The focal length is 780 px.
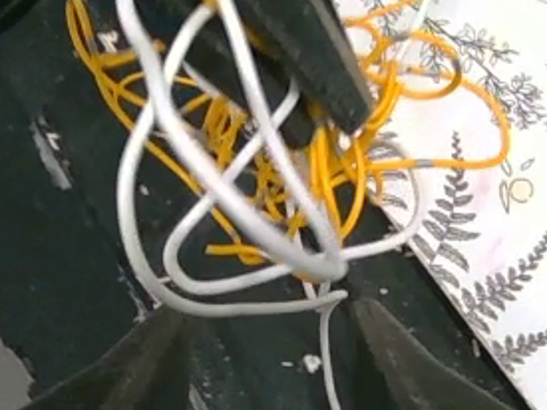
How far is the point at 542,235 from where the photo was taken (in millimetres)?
239

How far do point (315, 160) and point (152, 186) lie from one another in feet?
0.520

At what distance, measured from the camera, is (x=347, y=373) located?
0.256 metres

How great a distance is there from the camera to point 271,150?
0.384ft

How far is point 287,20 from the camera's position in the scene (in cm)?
11.1

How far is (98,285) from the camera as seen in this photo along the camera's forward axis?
287 mm

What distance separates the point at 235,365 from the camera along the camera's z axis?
0.875 ft

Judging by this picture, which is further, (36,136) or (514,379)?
(36,136)

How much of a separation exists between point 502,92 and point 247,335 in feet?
0.383

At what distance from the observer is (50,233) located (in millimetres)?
298

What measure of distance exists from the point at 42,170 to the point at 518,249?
0.590 feet

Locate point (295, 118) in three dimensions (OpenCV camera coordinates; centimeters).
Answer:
(0.4, -1.4, 12.7)

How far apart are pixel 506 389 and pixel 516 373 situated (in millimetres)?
12

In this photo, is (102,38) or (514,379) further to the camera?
(102,38)

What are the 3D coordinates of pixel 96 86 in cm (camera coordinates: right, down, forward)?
(-6.9, -4.6, 30.7)

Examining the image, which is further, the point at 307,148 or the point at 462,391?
the point at 307,148

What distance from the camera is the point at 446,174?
25.3cm
